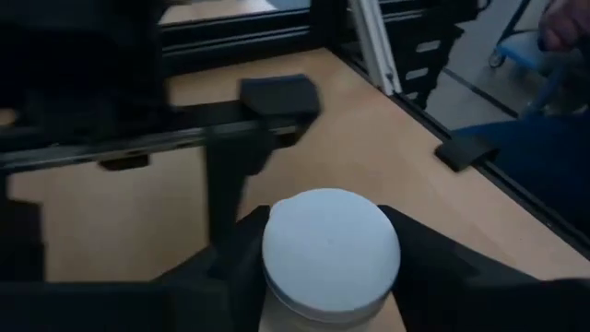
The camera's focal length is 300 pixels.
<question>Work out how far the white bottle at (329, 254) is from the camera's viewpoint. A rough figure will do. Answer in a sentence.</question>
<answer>Its depth is about 7 cm.</answer>
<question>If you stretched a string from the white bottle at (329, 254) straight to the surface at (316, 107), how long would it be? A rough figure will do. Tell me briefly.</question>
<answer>Somewhere around 7 cm.</answer>
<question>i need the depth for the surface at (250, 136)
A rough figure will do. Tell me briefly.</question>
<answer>Estimated at 12 cm.</answer>
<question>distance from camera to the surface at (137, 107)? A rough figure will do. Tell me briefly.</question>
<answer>Around 12 cm.</answer>
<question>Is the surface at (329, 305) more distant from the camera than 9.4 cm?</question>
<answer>no</answer>
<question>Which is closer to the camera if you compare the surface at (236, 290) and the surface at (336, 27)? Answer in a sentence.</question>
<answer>The surface at (236, 290) is closest.</answer>
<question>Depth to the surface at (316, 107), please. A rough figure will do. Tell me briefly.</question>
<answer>Close to 12 cm.</answer>
